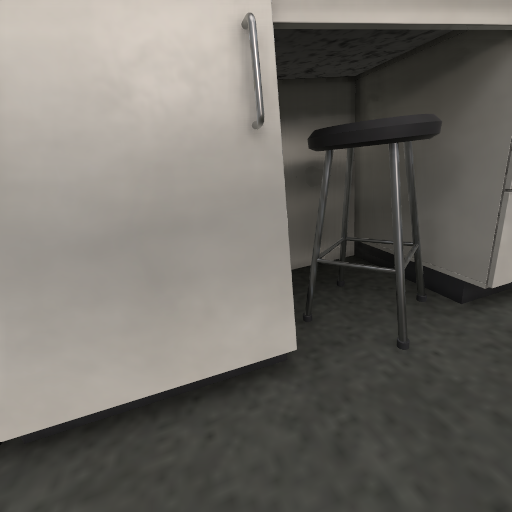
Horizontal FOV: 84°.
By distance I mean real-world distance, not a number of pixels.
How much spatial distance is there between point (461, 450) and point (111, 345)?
0.636 m

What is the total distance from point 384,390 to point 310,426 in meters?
0.189

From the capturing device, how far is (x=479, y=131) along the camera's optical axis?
29.46 inches

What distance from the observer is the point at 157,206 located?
1.528 feet

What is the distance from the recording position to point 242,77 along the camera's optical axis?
450 millimetres

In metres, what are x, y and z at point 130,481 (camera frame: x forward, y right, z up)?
(0.498, -0.220, -0.396)

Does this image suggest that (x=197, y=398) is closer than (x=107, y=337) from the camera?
No

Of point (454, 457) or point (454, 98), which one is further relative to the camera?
point (454, 98)

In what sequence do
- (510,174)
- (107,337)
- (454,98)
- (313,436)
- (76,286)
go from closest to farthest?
(76,286) → (107,337) → (313,436) → (510,174) → (454,98)

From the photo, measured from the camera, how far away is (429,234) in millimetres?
959

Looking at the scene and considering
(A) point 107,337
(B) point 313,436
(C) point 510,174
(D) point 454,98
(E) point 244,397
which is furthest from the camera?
(D) point 454,98

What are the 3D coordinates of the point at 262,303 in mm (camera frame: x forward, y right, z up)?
(581, 13, -97)

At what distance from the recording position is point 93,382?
0.519 metres

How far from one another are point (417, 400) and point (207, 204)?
57.9 cm

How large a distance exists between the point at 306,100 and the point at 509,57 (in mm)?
614

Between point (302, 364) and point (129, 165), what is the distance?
1.952ft

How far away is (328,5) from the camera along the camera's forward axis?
475 millimetres

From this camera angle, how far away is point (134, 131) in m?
0.426

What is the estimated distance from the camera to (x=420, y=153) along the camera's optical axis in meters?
0.930

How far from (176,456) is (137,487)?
74mm

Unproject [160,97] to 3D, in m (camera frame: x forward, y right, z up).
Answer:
(0.423, -0.143, 0.237)

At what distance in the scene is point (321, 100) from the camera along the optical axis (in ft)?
3.694

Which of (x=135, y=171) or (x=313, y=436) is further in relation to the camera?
(x=313, y=436)
